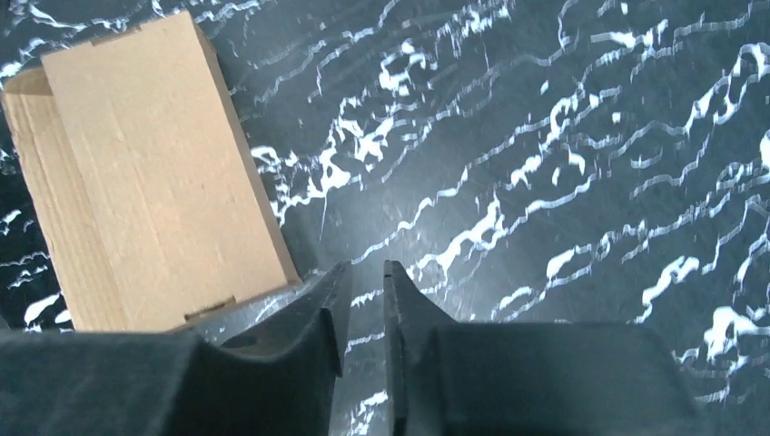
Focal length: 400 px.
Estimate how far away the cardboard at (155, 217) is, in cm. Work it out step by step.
Real span ~ 17.7 cm
Edges: (90, 42), (192, 317)
Apparent span = sqrt((192 - 90)**2 + (317 - 42)**2) = 293 px
Depth = focal length * real span / apparent span = 400 * 17.7 / 293 = 24.2 cm
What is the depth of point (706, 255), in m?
0.289
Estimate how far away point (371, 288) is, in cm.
27.7
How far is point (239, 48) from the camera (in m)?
0.293
